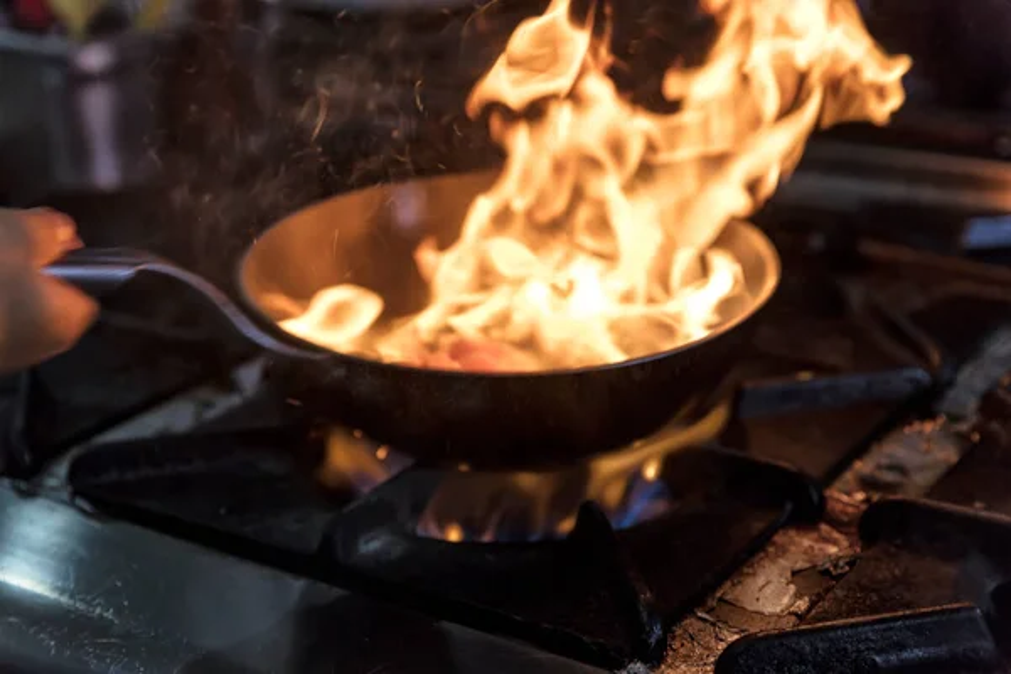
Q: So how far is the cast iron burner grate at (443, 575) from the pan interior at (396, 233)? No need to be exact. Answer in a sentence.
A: The cast iron burner grate at (443, 575) and the pan interior at (396, 233) sit about 0.27 metres from each other.
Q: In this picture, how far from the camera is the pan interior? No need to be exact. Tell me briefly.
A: The depth of the pan interior is 1.02 metres.
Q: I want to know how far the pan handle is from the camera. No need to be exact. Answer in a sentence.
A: Looking through the camera, the pan handle is about 0.85 metres away.
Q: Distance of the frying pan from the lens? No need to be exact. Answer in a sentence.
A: From the viewpoint of this photo, the frying pan is 0.80 metres away.
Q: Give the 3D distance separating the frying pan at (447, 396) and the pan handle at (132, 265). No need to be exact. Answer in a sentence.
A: The distance of the frying pan at (447, 396) from the pan handle at (132, 265) is about 0.17 metres.
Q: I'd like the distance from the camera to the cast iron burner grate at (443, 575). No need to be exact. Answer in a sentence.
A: From the lens, the cast iron burner grate at (443, 575) is about 0.82 metres away.
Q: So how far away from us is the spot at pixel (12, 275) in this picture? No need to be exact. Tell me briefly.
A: The spot at pixel (12, 275) sits 0.81 metres from the camera.
